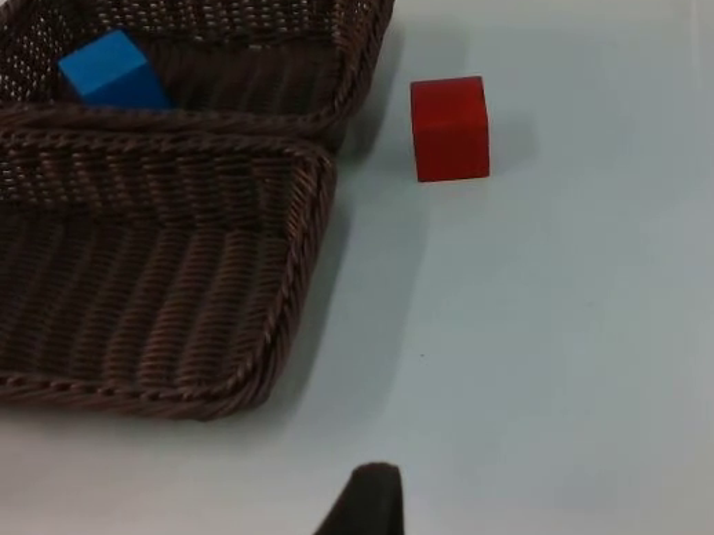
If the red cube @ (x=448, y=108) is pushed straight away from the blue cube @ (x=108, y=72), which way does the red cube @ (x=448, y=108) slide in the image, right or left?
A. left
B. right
B

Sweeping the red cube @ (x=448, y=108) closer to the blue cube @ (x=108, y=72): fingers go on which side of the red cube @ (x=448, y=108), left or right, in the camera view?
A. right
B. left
A

